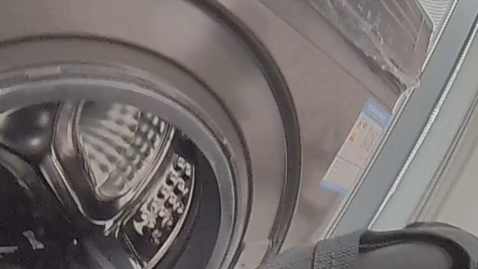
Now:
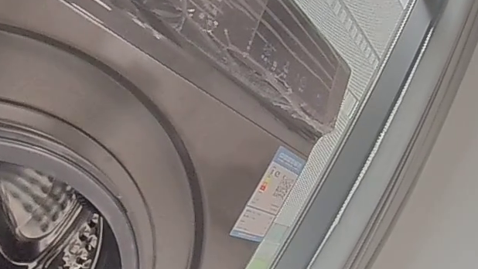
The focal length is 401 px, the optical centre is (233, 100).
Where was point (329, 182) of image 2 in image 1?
[387, 150]
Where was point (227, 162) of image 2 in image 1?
[323, 111]
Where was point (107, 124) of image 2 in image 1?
[215, 70]
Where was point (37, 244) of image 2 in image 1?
[116, 203]
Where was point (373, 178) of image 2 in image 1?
[431, 147]
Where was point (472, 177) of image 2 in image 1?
out of view
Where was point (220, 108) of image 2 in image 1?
[318, 56]
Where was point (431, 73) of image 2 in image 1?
out of view
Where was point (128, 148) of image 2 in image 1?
[233, 93]
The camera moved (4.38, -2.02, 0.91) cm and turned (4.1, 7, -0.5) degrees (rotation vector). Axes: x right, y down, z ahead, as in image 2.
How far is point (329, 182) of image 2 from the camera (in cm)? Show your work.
In image 1: (387, 150)
Lens distortion: too large to triangulate
Depth by eye ≈ 213.3 cm
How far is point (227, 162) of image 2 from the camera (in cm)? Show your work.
In image 1: (323, 111)
Lens distortion: small
With the camera's turn undone = (323, 111) rotated by (-4.1, -7, 0.5) degrees = (273, 140)
Parallax in x = 273 − 227 = 46 px
Pixels from centre = 273 − 233 = 40 px
Depth = (focal length × move right − pixels from centre × move ahead) / parallax = (401 × 4.38 − 40 × 0.91) / 46 = (1756.38 − 36.4) / 46 = 1719.98 / 46 = 37.4 cm
